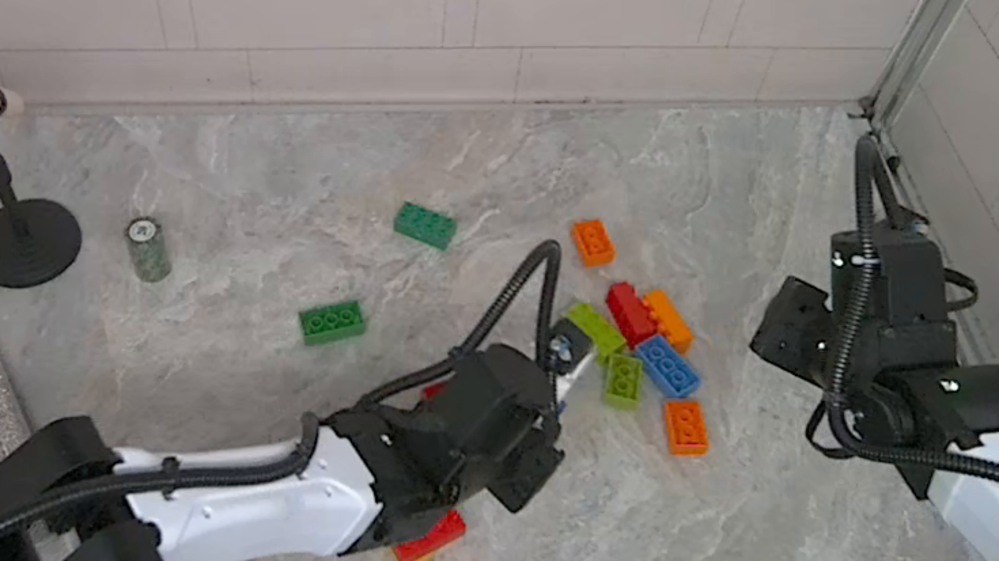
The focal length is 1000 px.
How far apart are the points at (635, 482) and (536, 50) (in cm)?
51.4
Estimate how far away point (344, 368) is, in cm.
99.9
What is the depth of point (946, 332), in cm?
61.5
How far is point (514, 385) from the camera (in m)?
0.648
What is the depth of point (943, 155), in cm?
112.7
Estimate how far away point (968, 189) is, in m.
1.085
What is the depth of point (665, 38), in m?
1.177
